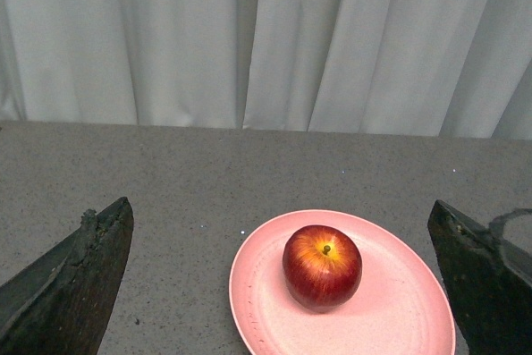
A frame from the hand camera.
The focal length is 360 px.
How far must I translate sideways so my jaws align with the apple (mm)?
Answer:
right by 63 mm
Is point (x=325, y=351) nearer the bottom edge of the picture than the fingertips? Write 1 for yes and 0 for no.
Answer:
1
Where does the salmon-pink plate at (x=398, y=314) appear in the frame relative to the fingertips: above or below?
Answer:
below
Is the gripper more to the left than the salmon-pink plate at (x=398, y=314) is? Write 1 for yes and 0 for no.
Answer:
1
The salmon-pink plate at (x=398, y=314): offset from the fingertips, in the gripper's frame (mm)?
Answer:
right by 150 mm, down by 271 mm, forward by 153 mm
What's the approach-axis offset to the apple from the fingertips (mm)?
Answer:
approximately 158 mm
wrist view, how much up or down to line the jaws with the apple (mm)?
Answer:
down by 202 mm
